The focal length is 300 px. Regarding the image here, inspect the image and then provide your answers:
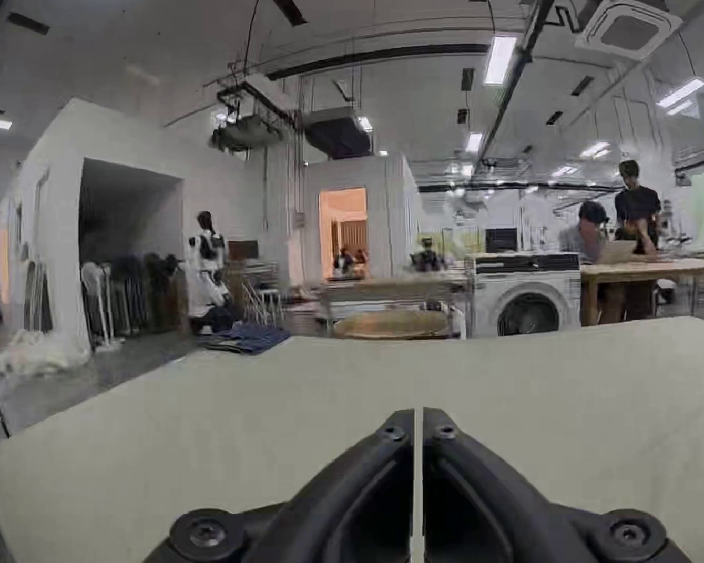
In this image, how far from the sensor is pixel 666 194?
360.2cm

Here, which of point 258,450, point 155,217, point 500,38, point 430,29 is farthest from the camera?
point 155,217

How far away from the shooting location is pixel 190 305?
4552 millimetres

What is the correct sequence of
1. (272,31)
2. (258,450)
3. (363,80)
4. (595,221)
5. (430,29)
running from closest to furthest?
(258,450) → (595,221) → (430,29) → (272,31) → (363,80)

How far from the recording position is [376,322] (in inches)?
77.36

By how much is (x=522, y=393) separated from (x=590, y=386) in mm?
160

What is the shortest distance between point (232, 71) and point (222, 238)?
10.206ft

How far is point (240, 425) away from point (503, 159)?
891.7 cm

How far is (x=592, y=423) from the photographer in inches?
13.78

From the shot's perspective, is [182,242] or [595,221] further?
[182,242]

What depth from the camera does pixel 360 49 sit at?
12.418 feet

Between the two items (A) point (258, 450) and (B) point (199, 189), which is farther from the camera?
(B) point (199, 189)

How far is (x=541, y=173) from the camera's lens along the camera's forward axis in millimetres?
7020

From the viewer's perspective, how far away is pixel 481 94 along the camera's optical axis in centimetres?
628.6

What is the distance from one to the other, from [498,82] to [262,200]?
504.5cm

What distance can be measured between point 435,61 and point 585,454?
707.4 cm

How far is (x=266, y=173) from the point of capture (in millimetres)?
6137

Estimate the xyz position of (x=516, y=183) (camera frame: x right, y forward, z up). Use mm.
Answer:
(4507, 7221, 2801)

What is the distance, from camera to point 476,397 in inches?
21.48

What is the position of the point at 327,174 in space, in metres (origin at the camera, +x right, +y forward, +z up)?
(-0.604, 6.519, 2.403)

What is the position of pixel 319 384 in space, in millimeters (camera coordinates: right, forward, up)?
(-84, 698, -246)

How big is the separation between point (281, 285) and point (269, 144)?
9.910ft

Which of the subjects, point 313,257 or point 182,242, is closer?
point 182,242
